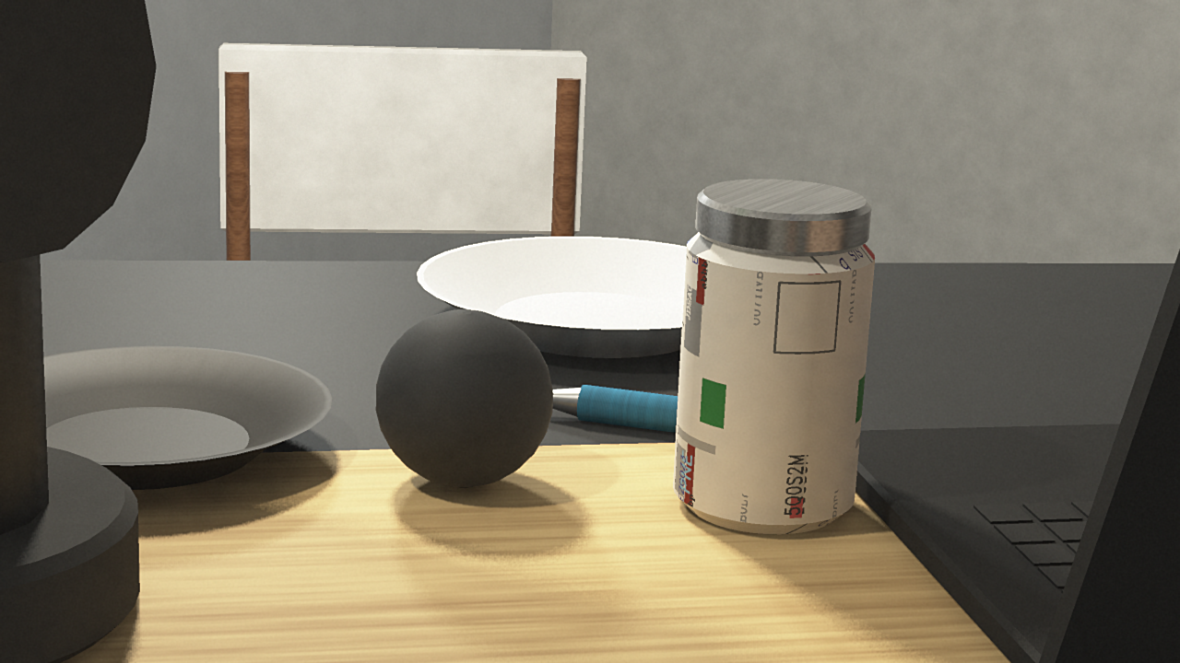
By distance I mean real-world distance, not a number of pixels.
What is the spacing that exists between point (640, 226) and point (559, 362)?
366.0 centimetres

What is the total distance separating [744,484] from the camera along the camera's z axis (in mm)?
702

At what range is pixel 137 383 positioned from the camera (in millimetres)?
815

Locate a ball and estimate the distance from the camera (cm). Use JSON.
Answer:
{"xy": [464, 398], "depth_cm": 70.7}

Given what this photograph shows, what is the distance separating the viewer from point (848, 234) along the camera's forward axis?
68.6cm

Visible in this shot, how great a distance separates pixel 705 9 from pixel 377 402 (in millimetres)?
3685

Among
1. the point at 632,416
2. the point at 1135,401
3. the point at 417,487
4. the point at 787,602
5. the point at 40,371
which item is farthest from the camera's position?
the point at 632,416

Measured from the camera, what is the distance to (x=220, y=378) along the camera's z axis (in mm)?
817

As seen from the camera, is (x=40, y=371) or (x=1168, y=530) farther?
(x=40, y=371)

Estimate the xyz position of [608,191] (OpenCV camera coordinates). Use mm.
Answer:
(44, -327, 4587)

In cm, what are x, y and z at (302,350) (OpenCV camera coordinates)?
(-13.2, 0.9, 90.6)

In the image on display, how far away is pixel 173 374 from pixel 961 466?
1.062 ft

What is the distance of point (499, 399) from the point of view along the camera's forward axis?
2.331 ft

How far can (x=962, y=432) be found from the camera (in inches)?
31.27

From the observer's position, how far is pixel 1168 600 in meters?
0.573

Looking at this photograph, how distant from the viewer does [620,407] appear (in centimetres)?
81.3

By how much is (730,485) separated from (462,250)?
335 millimetres

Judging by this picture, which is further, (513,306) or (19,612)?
(513,306)
